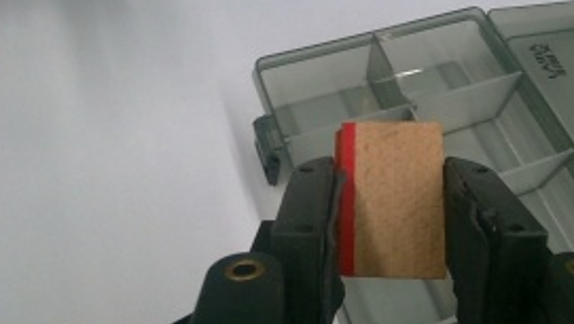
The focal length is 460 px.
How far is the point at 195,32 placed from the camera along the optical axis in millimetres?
298

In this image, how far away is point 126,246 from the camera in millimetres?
236

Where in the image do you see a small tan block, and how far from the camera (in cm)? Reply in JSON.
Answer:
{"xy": [395, 219], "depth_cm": 8.5}

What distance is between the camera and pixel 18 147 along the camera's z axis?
0.875 ft

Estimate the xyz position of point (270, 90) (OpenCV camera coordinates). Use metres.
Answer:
(-0.008, -0.038, 0.250)

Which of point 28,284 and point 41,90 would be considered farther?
point 41,90

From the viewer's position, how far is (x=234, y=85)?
0.28 meters

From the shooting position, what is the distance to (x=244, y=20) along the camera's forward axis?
0.30 meters

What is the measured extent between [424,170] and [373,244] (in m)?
0.02

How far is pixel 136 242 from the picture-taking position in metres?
0.24

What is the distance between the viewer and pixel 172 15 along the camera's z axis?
30.5cm

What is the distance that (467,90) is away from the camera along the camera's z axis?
0.712 ft

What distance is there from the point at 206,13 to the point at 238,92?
66 millimetres

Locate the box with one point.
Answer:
(558, 111)

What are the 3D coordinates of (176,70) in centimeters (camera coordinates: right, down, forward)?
(-6.4, -5.4, 28.5)

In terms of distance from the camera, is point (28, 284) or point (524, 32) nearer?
point (28, 284)

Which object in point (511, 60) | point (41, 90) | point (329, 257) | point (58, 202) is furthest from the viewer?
point (41, 90)

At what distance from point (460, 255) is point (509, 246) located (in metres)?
0.01
